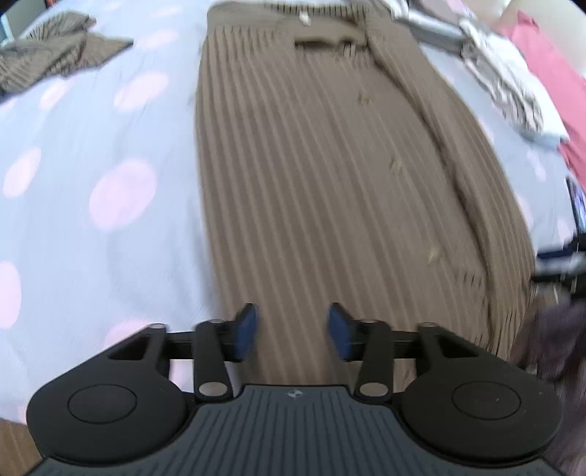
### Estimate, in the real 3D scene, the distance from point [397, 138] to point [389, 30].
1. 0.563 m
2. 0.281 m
2. 0.281 m

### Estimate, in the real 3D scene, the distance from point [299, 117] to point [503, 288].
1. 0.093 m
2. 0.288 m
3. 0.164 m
2. 0.288 m

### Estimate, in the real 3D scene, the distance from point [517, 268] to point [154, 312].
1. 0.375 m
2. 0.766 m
1. 0.375 m

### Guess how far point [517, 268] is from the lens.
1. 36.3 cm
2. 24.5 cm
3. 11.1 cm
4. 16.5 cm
2. 24.5 cm

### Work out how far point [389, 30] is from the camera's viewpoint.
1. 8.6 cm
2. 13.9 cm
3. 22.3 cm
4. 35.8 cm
4. 35.8 cm

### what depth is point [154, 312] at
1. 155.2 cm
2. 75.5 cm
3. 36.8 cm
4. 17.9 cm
4. 17.9 cm

